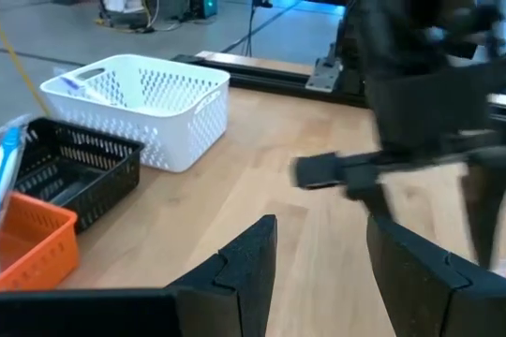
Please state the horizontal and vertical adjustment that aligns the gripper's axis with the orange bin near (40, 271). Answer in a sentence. I'd say 20.1 cm to the left and 9.3 cm down.
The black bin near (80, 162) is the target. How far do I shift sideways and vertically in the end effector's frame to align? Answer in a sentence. Aligning the claw with the black bin near (80, 162) in gripper coordinates takes 27.6 cm to the left and 6.2 cm down.
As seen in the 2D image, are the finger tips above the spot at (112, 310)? Yes.
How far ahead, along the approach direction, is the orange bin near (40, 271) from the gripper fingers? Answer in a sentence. It's 9.0 cm.
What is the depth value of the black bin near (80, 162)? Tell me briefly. Looks like 37.5 cm.
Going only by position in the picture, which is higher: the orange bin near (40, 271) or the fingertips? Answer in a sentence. In the picture, the fingertips appear higher than the orange bin near (40, 271).
